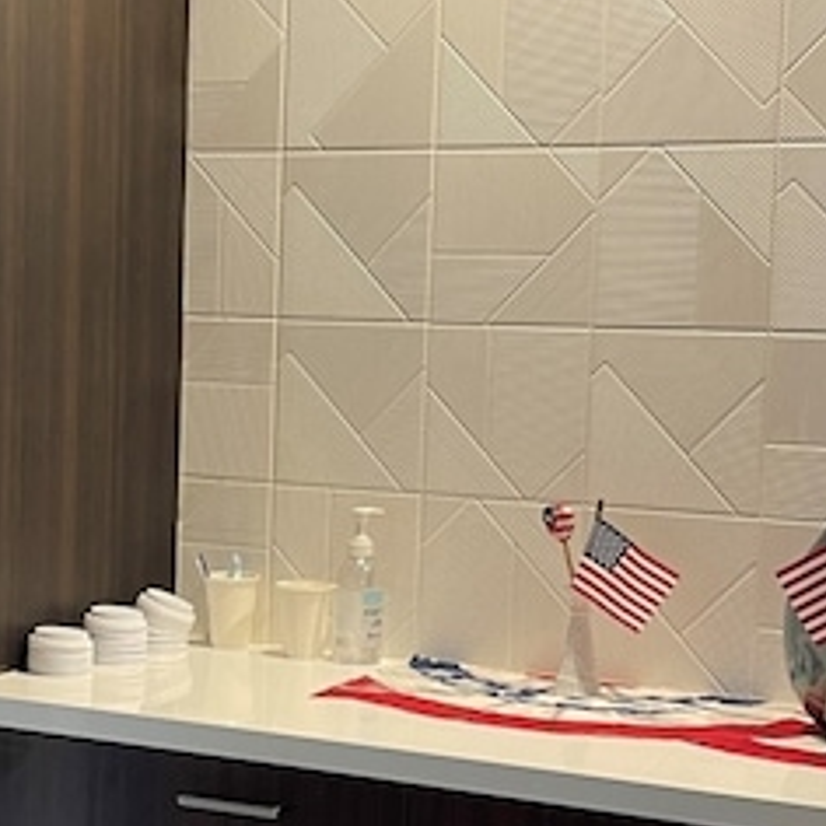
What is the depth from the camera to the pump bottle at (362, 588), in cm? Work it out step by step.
Opposite edges: (363, 505), (358, 667)
Physical size parallel to the image plane ≈ 23.1 cm
Size in pixels = sqrt((363 - 358)^2 + (667 - 505)^2) = 162 px
Focal length ≈ 2200 px
Distance = focal length * physical size / size in pixels = 2200 * 23.1 / 162 = 313.7 cm
